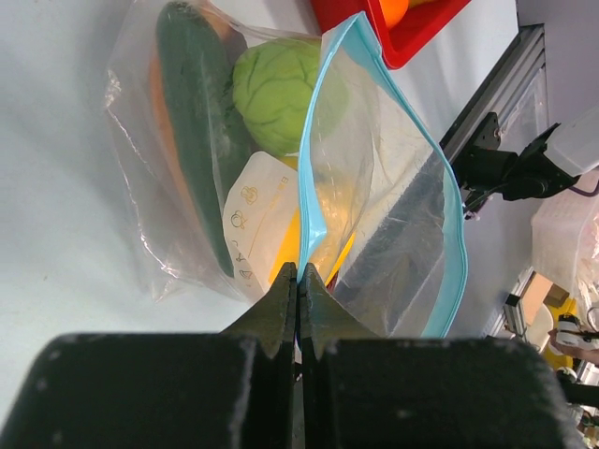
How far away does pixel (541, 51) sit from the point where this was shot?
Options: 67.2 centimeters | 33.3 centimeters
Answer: 67.2 centimeters
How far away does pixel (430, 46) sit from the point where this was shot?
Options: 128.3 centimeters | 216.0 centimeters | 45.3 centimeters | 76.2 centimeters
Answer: 45.3 centimeters
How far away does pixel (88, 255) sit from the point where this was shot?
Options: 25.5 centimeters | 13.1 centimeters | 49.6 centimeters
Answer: 25.5 centimeters
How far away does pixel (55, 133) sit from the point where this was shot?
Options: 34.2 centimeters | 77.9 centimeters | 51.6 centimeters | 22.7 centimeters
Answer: 22.7 centimeters
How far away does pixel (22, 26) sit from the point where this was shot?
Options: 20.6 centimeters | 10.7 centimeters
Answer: 20.6 centimeters
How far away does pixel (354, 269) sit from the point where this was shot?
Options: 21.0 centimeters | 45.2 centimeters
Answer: 45.2 centimeters
